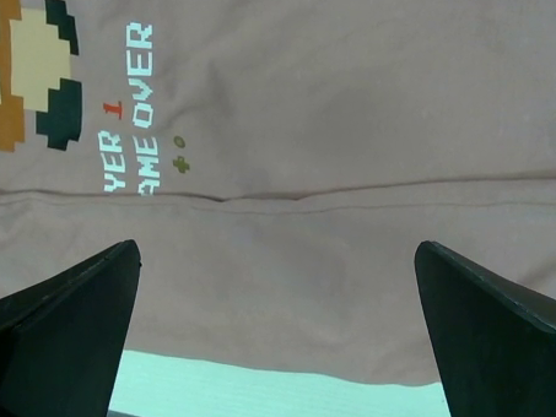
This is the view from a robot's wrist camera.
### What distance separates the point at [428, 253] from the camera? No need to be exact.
Around 0.14 m.

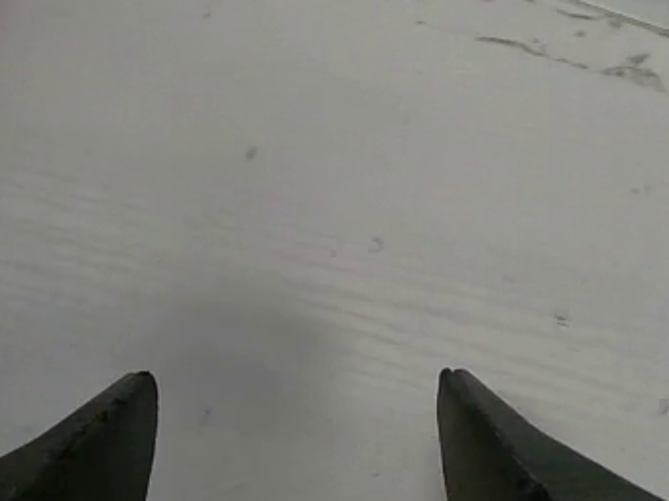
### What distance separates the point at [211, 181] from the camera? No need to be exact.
Around 0.22 m.

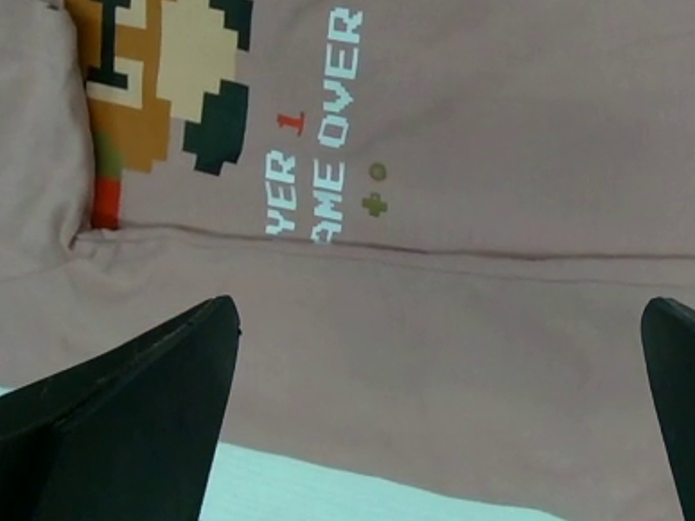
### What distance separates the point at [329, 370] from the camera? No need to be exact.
Around 0.32 m.

